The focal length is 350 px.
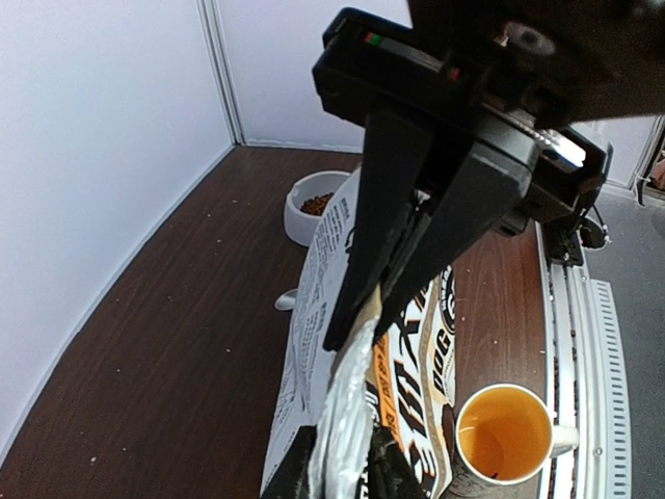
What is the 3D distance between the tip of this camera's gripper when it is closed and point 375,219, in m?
0.065

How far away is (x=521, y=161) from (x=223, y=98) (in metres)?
0.872

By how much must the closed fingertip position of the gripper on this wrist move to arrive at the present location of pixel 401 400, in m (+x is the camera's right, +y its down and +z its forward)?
(0.029, 0.018, 0.073)

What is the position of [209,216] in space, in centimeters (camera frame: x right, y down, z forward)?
(-25.9, -8.5, 65.0)

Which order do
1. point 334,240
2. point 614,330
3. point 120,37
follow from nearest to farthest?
point 334,240 < point 614,330 < point 120,37

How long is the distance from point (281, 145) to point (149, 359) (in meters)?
0.595

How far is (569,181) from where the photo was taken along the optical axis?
0.332 feet

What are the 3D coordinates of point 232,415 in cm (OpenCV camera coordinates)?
(-13.2, 18.7, 38.1)

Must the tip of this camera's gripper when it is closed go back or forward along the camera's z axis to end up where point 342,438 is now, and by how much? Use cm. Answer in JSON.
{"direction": "back", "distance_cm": 2.1}

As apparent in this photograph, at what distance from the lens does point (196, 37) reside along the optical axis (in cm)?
64.8

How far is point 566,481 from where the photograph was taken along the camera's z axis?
283 millimetres

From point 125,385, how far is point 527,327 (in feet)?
1.867

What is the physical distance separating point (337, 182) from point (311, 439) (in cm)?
57.6

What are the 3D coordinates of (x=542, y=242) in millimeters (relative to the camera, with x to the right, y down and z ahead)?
(347, -30, 536)

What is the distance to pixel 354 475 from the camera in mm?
67

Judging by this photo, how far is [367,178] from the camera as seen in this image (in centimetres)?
9.6

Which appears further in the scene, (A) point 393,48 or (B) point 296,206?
(B) point 296,206

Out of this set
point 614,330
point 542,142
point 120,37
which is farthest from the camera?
point 120,37

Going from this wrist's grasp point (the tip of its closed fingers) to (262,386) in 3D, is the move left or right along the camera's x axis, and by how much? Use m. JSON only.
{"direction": "left", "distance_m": 0.099}

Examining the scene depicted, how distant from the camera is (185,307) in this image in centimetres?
49.9

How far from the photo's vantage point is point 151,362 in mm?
435

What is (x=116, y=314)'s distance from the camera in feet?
1.635

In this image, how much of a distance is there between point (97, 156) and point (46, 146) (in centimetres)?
10.7

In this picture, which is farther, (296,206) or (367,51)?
(296,206)

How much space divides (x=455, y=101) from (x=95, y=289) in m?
0.664

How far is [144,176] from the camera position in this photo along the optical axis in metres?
0.613
